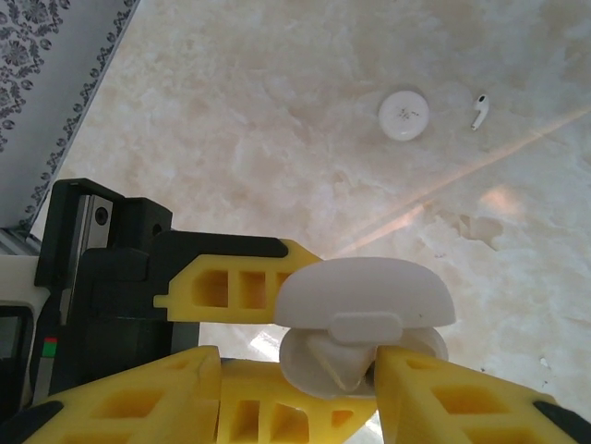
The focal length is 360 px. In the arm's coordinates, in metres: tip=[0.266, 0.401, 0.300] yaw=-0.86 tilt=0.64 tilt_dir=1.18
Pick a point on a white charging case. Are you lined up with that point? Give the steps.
White charging case: pixel (369, 294)
Going straight down, the gripper lands at: (300, 361)
Gap right in the image ≈ 0.019 m
Gap up in the image ≈ 0.018 m
Image right, in the arm's axes = (cos(yaw), sin(yaw)) = (cos(-0.86), sin(-0.86)) = (0.652, -0.758)
Image up, in the arm's axes = (-sin(yaw), cos(yaw)) = (0.758, 0.652)
Move = gap right · image right + gap up · image up = 0.019 · (0.652, -0.758) + 0.018 · (0.758, 0.652) = (0.026, -0.003) m
Goal = tip + move = (0.266, 0.401) + (0.026, -0.003) = (0.292, 0.398) m
Length of the move = √(0.026² + (-0.003)²) = 0.026 m
Lined up (within 0.02 m)? 0.026 ≥ 0.02, so no
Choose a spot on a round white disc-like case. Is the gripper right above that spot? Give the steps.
Round white disc-like case: pixel (404, 115)
Going straight down, the gripper lands at: (300, 361)
Gap right in the image ≈ 0.025 m
Gap up in the image ≈ 0.173 m
Image right, in the arm's axes = (cos(yaw), sin(yaw)) = (cos(-0.86), sin(-0.86)) = (0.652, -0.758)
Image up, in the arm's axes = (-sin(yaw), cos(yaw)) = (0.758, 0.652)
Move = gap right · image right + gap up · image up = 0.025 · (0.652, -0.758) + 0.173 · (0.758, 0.652) = (0.147, 0.094) m
Goal = tip + move = (0.266, 0.401) + (0.147, 0.094) = (0.413, 0.495) m
Length of the move = √(0.147² + 0.094²) = 0.174 m
Lined up (within 0.02 m)? 0.174 ≥ 0.02, so no
